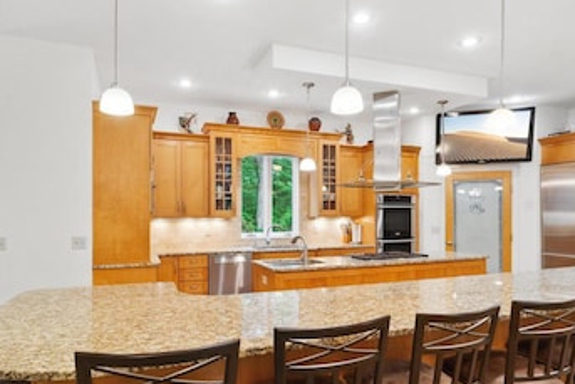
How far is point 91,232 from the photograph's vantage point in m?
3.59

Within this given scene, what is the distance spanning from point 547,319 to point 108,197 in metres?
3.50

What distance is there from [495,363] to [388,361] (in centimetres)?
57

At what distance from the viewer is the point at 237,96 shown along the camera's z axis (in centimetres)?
532

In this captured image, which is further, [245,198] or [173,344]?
[245,198]

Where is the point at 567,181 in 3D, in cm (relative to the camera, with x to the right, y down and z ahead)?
(369, -11, 563)

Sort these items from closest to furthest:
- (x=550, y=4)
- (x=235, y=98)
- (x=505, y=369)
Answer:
1. (x=505, y=369)
2. (x=550, y=4)
3. (x=235, y=98)

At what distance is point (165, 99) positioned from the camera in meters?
5.42

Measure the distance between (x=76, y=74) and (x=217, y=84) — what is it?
5.37ft

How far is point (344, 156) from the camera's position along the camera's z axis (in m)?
6.16

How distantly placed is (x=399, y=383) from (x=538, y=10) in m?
3.09

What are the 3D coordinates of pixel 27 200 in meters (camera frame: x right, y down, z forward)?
(-2.23, 0.08, 3.36)

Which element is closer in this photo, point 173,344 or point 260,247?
point 173,344

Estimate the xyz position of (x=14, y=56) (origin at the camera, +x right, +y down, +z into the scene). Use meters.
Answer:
(-2.36, -1.15, 3.43)

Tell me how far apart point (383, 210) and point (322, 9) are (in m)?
3.24

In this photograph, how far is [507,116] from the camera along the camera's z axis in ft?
9.80

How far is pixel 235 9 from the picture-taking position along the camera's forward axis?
10.2 feet

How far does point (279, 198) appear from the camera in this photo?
240 inches

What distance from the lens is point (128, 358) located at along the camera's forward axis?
1.00 meters

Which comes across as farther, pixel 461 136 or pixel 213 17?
pixel 461 136

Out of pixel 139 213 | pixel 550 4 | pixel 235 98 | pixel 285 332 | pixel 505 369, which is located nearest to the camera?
pixel 285 332

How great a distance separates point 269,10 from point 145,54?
1.46 m

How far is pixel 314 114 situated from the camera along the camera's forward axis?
20.8ft
